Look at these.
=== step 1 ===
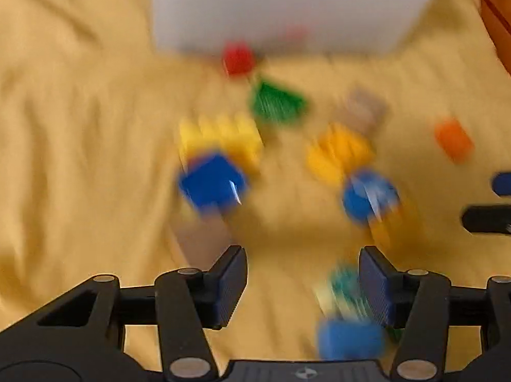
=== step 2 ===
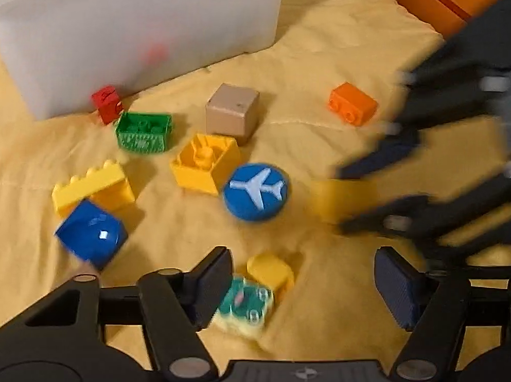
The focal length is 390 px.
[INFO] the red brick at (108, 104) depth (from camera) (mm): 265
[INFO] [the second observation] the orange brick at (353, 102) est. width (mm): 37
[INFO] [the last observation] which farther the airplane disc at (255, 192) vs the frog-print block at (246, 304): airplane disc
